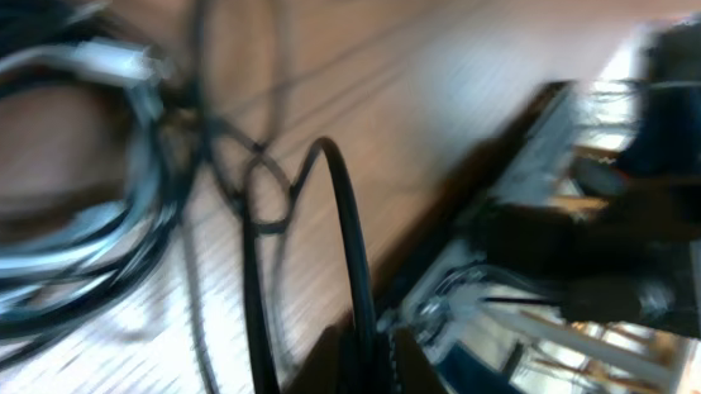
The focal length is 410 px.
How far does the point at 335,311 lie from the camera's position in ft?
0.839

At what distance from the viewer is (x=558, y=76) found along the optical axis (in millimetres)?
421

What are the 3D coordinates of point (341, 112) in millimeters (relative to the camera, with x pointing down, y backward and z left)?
(-49, -239, 5)

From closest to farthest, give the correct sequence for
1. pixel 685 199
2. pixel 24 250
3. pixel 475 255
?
1. pixel 24 250
2. pixel 685 199
3. pixel 475 255

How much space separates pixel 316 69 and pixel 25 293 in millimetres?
161

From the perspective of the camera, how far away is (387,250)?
0.281 m

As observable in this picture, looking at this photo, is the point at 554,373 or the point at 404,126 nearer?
the point at 404,126

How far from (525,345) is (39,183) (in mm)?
2511

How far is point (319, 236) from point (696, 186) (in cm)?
20.7

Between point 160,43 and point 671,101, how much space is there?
67.95 inches

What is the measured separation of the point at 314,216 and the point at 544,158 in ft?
0.761

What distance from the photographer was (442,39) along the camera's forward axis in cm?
28.9

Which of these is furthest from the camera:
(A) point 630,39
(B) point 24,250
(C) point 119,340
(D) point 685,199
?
(A) point 630,39

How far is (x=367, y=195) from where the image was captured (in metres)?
0.261

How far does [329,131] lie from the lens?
235 millimetres

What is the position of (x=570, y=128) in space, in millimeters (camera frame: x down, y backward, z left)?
(-68, -401, -220)

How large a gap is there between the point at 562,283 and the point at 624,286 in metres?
0.040

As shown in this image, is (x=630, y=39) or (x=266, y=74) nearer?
(x=266, y=74)

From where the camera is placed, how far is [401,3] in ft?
0.849

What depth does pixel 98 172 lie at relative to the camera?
164 millimetres

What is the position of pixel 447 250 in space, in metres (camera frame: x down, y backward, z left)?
(0.037, -0.281, -0.067)

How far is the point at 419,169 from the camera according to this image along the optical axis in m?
0.291

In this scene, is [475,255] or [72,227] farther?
[475,255]
